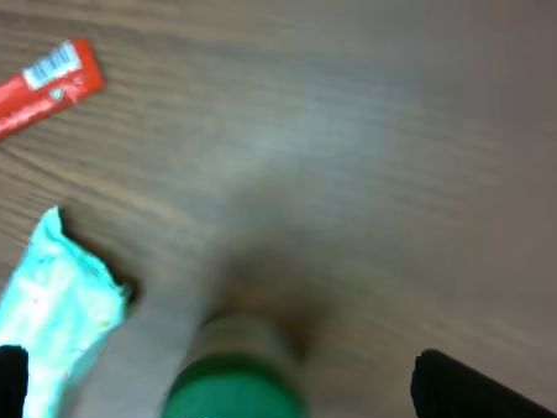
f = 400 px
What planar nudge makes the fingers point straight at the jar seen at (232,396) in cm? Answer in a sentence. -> The sideways and vertical offset from the gripper's axis to the jar seen at (232,396) is 0.4 cm right and 5.7 cm down.
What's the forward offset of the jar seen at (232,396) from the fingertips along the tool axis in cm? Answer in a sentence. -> Measured along the approach axis, the fingertips are short of the jar seen at (232,396) by 4.3 cm.
